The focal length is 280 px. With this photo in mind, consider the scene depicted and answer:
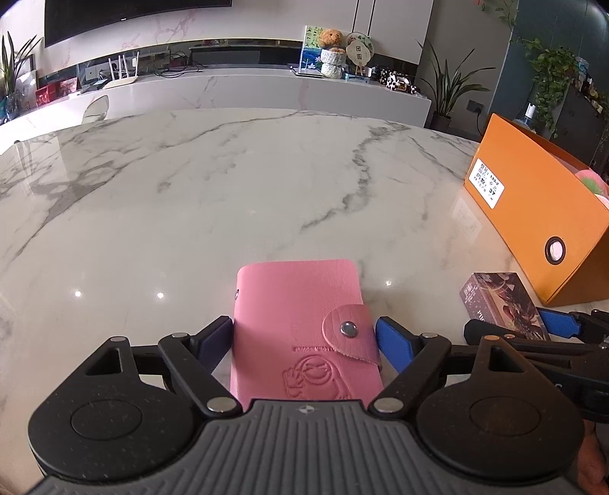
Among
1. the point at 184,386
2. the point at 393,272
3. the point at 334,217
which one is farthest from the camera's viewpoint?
the point at 334,217

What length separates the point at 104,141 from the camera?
0.326 metres

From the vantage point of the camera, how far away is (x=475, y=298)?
181mm

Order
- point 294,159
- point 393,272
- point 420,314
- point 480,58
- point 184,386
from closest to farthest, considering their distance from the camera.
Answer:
point 184,386, point 420,314, point 393,272, point 294,159, point 480,58

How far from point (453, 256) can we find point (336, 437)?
226mm

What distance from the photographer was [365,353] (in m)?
0.122

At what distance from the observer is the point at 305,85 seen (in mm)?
1265

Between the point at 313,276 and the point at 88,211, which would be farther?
the point at 88,211

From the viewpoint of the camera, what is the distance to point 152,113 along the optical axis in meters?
0.417

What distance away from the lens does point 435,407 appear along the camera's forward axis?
2.17 inches

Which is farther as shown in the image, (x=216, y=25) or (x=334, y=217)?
(x=216, y=25)

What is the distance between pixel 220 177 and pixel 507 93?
2.490m

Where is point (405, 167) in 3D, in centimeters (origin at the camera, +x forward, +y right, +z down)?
(34.9, 13.2, -11.5)

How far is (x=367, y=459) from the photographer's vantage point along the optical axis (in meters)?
0.046

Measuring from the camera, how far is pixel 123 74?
1118 millimetres

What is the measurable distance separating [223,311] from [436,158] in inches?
15.46

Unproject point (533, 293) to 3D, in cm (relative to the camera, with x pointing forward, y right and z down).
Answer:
(21.3, 22.6, 3.8)

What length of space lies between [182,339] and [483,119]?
2.519 m

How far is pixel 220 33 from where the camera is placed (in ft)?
3.832

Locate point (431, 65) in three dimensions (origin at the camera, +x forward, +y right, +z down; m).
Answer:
(1.447, 0.834, -1.259)

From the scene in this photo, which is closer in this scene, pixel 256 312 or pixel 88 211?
pixel 256 312

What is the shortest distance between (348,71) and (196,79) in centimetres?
82.3

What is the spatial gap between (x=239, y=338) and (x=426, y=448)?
0.101m
